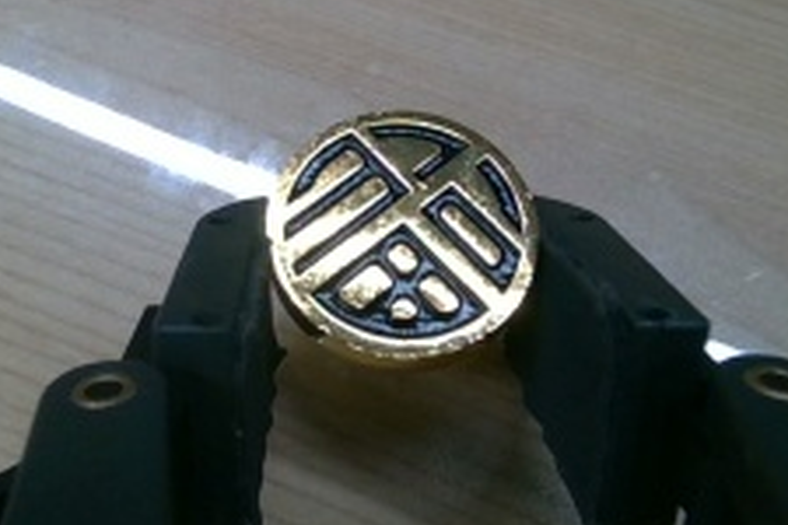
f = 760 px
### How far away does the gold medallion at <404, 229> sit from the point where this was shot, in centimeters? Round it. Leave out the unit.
9

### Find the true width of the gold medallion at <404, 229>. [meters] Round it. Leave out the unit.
0.03

